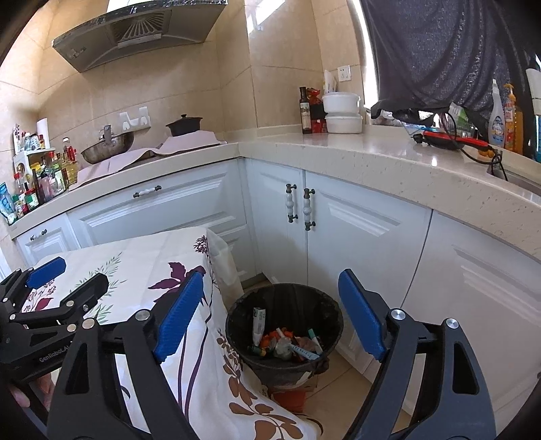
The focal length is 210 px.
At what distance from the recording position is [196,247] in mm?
439

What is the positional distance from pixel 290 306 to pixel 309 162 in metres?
0.389

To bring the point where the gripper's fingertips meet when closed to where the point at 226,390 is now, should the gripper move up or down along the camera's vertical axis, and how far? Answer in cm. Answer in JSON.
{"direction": "down", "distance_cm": 22.2}

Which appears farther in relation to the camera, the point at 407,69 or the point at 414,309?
the point at 407,69

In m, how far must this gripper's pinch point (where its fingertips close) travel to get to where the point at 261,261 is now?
0.955

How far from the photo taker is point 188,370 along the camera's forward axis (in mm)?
182

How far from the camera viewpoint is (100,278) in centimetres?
11.8

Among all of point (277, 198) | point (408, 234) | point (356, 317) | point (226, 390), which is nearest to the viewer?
point (356, 317)

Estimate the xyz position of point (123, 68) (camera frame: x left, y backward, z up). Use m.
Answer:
(0.925, -0.791, 0.935)

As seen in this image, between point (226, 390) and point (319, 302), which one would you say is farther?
point (319, 302)

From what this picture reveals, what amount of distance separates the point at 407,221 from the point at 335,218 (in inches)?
7.56

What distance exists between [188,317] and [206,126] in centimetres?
134.8

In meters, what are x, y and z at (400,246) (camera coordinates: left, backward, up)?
(-0.240, -0.332, -0.052)

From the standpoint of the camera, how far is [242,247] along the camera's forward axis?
1002mm

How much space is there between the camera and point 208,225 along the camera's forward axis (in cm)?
87.4

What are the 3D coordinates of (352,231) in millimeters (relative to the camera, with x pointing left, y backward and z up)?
(-180, -442, -29)

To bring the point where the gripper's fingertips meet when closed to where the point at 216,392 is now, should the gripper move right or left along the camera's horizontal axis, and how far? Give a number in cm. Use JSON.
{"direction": "left", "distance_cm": 7.4}

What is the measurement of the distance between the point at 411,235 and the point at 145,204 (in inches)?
33.07

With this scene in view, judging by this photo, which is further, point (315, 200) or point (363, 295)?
point (315, 200)

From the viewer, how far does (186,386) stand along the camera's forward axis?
0.161 meters

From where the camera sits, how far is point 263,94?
0.851m

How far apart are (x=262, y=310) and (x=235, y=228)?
1.613 feet

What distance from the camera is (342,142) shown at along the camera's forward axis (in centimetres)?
49.0

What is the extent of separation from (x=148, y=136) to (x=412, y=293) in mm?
1422

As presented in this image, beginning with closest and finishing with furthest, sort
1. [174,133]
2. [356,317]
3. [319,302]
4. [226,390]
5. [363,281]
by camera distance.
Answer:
[356,317] < [226,390] < [363,281] < [319,302] < [174,133]

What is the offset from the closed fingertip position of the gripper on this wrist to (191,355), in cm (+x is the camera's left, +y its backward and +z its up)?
(10.1, -7.4, -13.3)

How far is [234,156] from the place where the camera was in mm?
812
